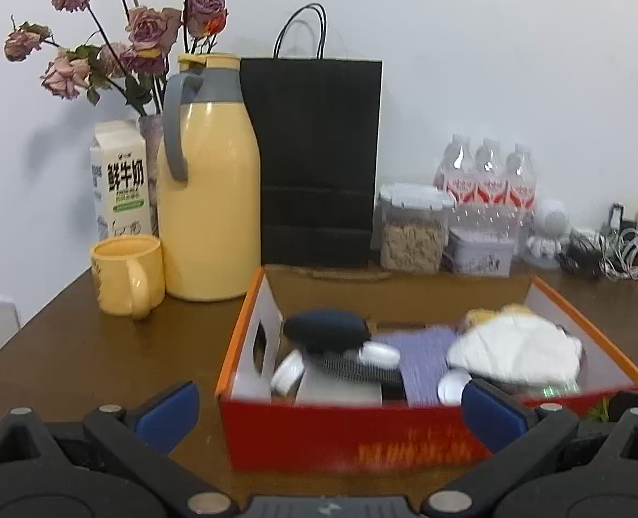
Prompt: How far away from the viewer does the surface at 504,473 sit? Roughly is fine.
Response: 0.06 m

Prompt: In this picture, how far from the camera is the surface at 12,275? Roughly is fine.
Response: 0.78 m

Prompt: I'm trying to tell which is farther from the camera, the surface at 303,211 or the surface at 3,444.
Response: the surface at 303,211

